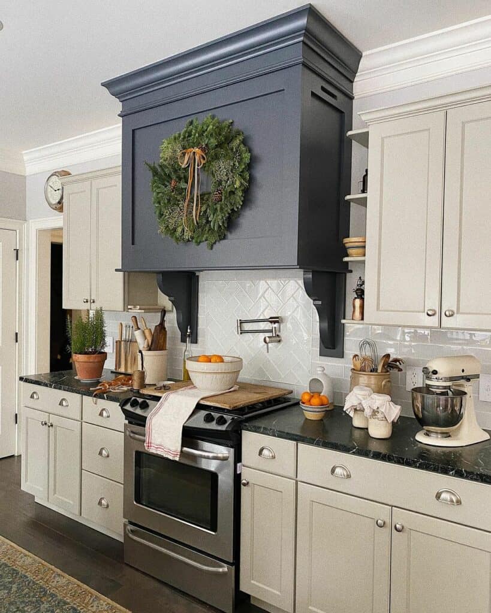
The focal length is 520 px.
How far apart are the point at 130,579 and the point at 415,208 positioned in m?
2.33

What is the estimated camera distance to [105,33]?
8.22ft

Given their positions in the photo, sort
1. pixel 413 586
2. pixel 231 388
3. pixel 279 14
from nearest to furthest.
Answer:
pixel 413 586
pixel 279 14
pixel 231 388

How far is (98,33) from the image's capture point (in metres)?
2.51

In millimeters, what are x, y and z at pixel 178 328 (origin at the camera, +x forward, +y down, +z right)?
(3516, 148, -449)

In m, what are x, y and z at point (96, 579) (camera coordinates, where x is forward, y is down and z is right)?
(2.72, 1.43, -0.78)

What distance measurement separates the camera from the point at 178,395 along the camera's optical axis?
2664mm

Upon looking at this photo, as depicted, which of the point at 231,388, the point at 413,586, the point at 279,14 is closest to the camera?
the point at 413,586

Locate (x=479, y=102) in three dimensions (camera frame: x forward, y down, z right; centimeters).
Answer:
(210, -82, 94)

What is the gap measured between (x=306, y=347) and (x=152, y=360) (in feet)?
3.18

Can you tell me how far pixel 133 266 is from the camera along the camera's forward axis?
3115 millimetres

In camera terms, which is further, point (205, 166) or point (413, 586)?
point (205, 166)

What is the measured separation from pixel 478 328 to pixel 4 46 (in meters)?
2.66

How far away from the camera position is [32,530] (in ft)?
10.7

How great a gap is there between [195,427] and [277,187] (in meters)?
1.21

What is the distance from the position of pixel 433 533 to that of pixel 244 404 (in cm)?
102

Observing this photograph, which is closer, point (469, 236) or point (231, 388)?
point (469, 236)

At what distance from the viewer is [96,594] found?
8.34ft

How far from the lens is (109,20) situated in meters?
2.39

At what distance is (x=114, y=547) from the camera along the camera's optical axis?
9.98ft

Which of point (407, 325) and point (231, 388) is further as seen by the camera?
point (231, 388)

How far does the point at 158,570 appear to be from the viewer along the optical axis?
2.70 m

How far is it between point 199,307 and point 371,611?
2006 mm
